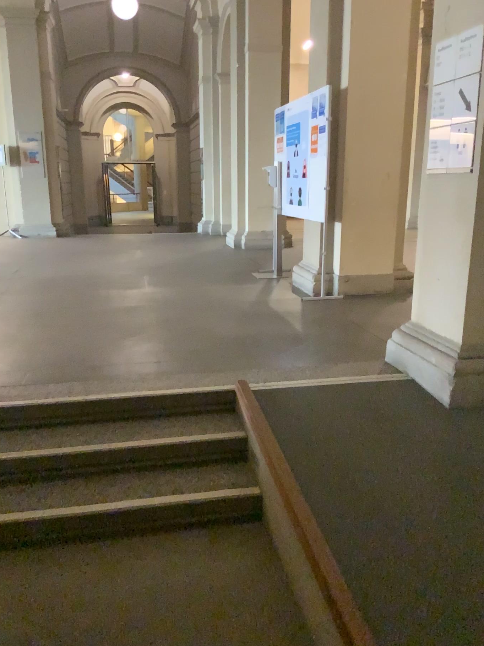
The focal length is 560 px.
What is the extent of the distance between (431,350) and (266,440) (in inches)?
47.1

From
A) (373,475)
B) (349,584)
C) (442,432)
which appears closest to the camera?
(349,584)

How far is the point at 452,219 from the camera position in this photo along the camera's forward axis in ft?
9.65

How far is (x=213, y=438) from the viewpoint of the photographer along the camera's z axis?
112 inches

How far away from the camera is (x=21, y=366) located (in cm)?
353

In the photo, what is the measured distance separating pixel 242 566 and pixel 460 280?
171 centimetres

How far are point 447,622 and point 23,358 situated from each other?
2.93m

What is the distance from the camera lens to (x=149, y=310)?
4874 millimetres

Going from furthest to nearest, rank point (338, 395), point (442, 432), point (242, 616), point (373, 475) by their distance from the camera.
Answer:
point (338, 395) → point (442, 432) → point (373, 475) → point (242, 616)

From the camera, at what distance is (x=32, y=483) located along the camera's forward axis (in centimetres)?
263

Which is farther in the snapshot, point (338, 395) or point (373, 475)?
point (338, 395)

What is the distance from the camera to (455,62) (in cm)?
282

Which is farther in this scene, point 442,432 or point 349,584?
point 442,432

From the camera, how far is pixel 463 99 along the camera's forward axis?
9.15 feet

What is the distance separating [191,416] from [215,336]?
1.13m

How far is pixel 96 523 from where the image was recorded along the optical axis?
8.08 feet

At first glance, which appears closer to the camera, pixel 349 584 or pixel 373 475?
pixel 349 584

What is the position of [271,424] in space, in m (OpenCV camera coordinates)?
(0.14, 0.49, 2.73)

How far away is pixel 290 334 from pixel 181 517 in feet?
6.29

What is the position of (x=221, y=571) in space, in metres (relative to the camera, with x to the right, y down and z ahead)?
(-0.08, 0.99, 2.25)

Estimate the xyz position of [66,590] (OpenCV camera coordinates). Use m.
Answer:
(-0.66, 1.01, 2.14)

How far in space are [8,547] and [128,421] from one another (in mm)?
830

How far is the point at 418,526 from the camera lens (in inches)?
81.1
